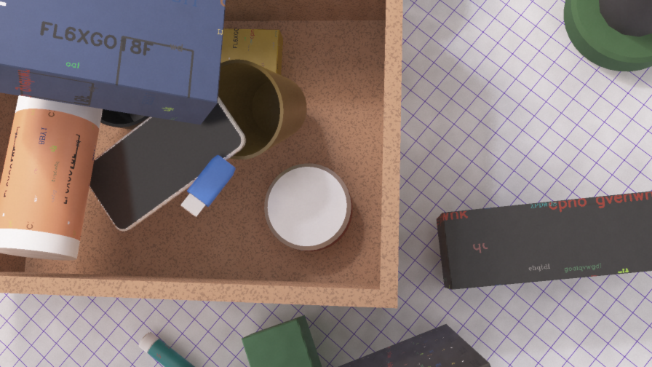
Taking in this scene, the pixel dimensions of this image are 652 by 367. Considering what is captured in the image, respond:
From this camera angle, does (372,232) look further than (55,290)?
Yes

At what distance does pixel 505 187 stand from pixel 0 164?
0.499 meters

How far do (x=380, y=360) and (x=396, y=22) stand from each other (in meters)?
0.281

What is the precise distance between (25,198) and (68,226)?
0.131ft

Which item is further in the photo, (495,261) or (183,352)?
(183,352)

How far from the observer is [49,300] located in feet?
2.188

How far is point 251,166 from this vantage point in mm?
662

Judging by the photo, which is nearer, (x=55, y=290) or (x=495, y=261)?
(x=55, y=290)

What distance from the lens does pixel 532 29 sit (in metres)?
0.657

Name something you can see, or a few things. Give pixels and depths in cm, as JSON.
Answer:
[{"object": "can", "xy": [308, 207], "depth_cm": 61.6}, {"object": "box", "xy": [546, 241], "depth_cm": 55.4}, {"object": "cup", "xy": [260, 105], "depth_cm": 63.5}, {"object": "plug", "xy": [208, 185], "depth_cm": 54.1}]

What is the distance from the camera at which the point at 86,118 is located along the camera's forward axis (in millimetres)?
542

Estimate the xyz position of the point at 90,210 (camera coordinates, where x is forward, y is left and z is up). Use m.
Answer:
(0.673, 0.248, -0.028)

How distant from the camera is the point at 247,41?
65.3 cm

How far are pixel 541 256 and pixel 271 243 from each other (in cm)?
26.0

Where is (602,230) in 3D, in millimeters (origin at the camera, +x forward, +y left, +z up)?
(551, -238, -41)

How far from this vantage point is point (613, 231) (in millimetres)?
550

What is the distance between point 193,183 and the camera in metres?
0.539

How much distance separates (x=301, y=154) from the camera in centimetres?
65.9
